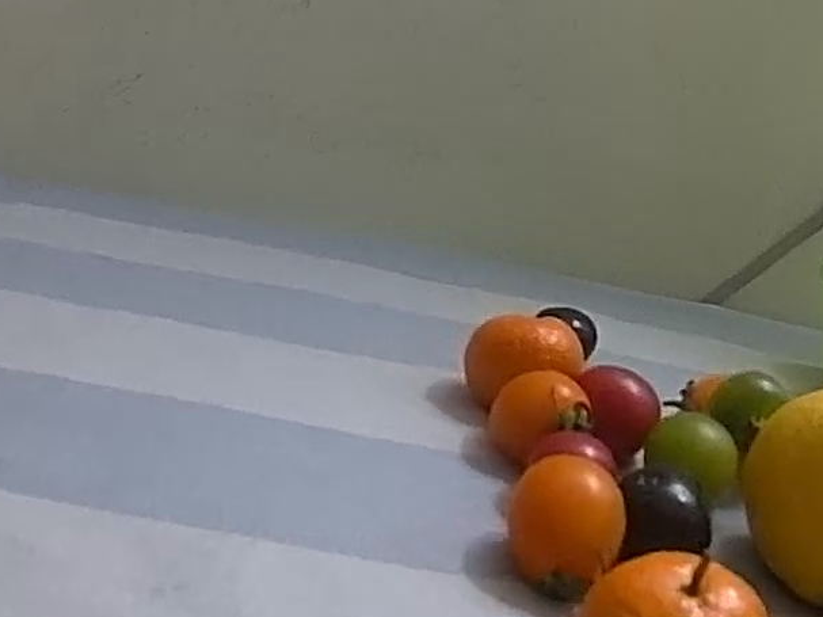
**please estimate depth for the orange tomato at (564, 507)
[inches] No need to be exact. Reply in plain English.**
Seen from the camera, the orange tomato at (564, 507) lies at a depth of 9 in.

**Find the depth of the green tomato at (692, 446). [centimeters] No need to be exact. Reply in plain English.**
The green tomato at (692, 446) is at a depth of 29 cm.

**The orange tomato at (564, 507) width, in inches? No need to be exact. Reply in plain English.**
The real width of the orange tomato at (564, 507) is roughly 1 in.

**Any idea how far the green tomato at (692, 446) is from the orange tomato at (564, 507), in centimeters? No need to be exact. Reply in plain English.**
The Euclidean distance from the green tomato at (692, 446) to the orange tomato at (564, 507) measures 7 cm.

